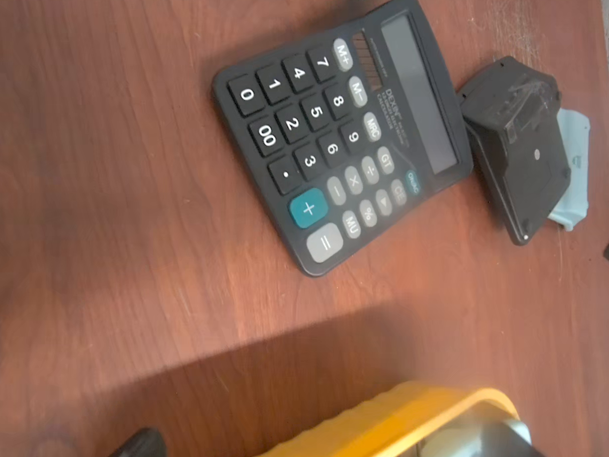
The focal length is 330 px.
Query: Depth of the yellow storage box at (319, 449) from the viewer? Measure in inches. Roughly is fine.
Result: 7 inches, roughly.
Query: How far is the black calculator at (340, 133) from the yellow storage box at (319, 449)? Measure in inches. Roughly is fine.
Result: roughly 6 inches
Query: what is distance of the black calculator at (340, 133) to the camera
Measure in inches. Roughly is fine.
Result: Roughly 8 inches from the viewpoint.
